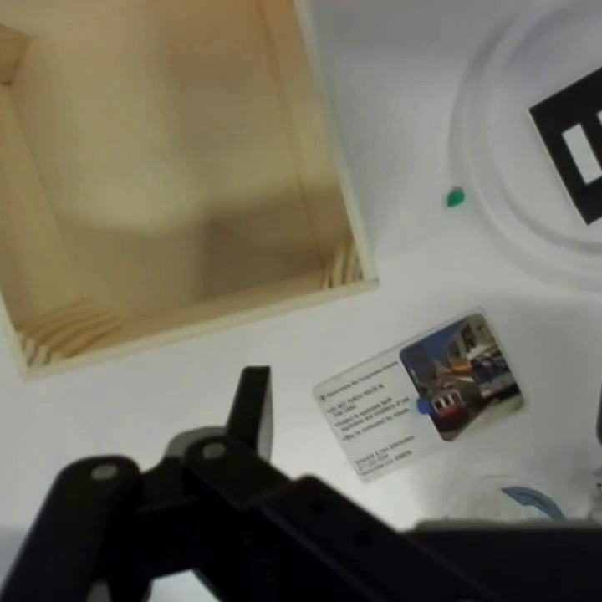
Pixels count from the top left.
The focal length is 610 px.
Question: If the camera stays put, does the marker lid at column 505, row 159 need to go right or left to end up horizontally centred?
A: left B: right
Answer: A: left

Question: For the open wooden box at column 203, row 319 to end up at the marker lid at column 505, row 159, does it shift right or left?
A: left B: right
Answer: B: right

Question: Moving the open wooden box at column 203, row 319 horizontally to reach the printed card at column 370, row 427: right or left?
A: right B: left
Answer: A: right

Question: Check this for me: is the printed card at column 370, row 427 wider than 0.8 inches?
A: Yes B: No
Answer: A: Yes

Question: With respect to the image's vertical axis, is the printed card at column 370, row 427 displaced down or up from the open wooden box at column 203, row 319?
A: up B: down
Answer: B: down

